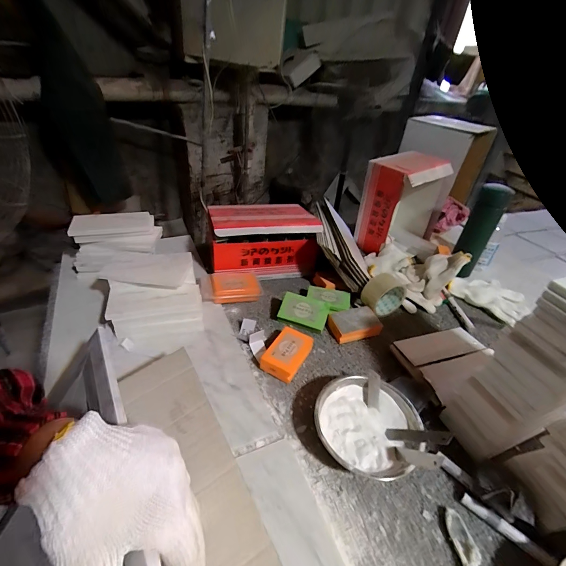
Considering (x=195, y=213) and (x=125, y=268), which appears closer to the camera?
(x=125, y=268)

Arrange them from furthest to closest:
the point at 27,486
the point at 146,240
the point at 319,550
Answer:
the point at 146,240 > the point at 319,550 > the point at 27,486

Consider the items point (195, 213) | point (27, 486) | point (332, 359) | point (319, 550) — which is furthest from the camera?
point (195, 213)

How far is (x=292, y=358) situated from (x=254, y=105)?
1385mm

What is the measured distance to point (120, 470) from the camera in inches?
8.25

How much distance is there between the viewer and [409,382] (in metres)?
0.513

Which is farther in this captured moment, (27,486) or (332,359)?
(332,359)

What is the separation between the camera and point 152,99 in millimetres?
1631

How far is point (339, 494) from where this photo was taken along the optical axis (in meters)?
0.404

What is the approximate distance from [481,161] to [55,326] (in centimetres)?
113.9

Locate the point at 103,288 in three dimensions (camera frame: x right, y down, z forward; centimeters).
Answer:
(-38.1, 1.2, 66.5)

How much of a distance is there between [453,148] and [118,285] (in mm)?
847

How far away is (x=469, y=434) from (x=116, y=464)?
445 millimetres

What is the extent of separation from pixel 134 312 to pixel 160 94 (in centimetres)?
145.8

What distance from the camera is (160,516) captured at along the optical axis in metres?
0.207

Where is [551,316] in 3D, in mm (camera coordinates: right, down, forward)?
(290, 36, 338)

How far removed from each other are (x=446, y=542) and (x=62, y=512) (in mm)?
418

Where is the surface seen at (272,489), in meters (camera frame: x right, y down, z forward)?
(-0.013, 0.261, 0.396)

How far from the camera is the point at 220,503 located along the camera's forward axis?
0.301 metres

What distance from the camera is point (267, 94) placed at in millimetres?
1549

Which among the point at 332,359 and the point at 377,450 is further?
the point at 332,359

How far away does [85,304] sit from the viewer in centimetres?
64.2

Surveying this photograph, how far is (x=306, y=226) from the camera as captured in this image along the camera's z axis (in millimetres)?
683
